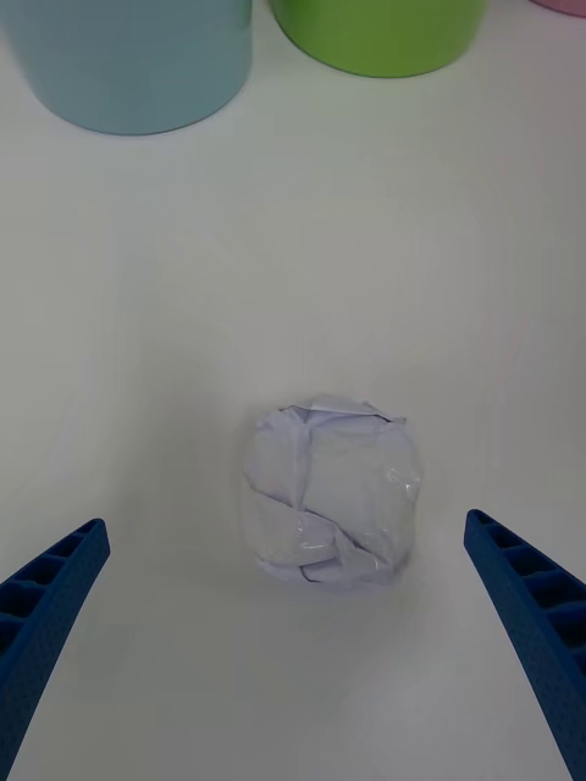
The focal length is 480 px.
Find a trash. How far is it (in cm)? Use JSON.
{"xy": [331, 493], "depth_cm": 16.6}
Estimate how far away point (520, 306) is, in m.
0.26
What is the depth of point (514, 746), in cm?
18.0
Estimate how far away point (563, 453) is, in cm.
22.6
